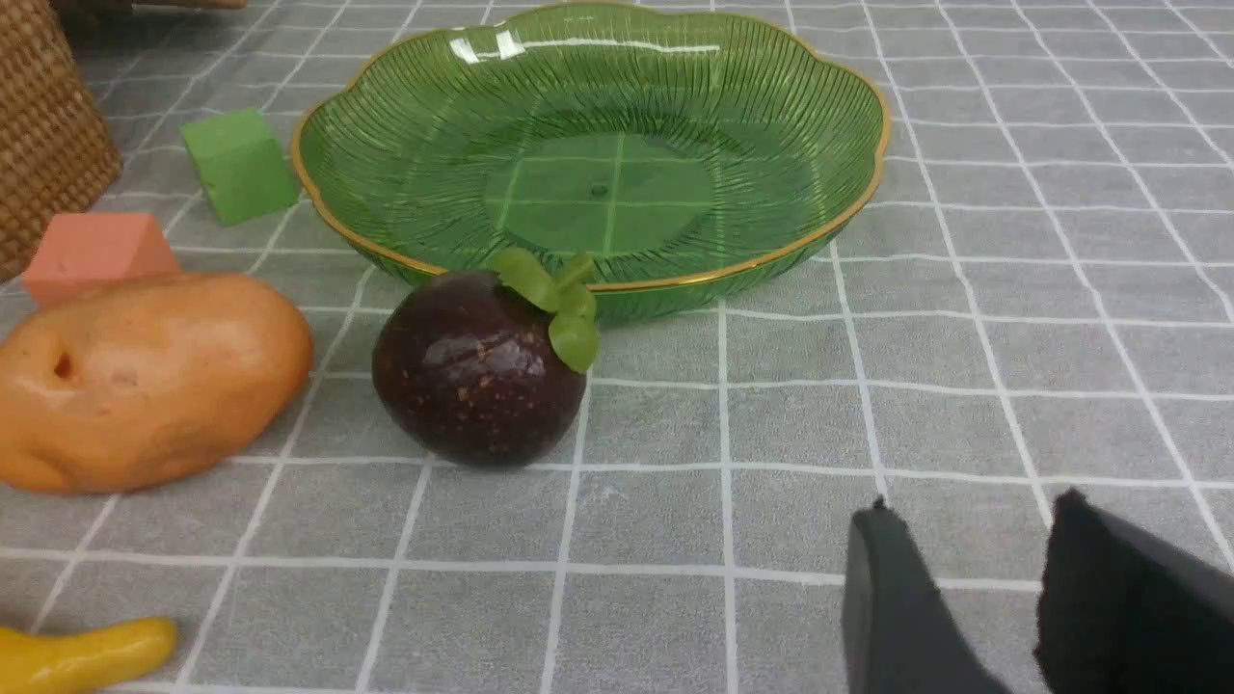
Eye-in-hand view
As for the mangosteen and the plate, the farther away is the plate.
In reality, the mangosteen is 6.6 centimeters wide.
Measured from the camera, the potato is 24.9 centimeters away.
